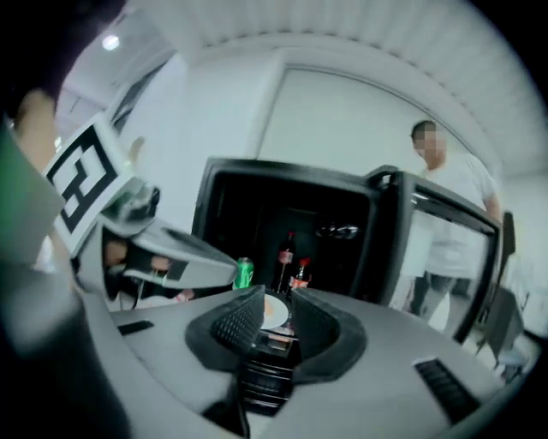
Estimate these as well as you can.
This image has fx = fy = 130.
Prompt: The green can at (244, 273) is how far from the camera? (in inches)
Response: Depth: 15.9 in.

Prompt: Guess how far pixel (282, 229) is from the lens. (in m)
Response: Depth: 0.540 m.

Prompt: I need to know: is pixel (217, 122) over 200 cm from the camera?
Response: no

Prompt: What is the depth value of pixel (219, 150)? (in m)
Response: Maybe 0.780 m.

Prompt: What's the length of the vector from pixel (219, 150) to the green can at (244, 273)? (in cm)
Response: They're about 80.1 cm apart.

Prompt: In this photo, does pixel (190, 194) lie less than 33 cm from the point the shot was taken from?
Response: no

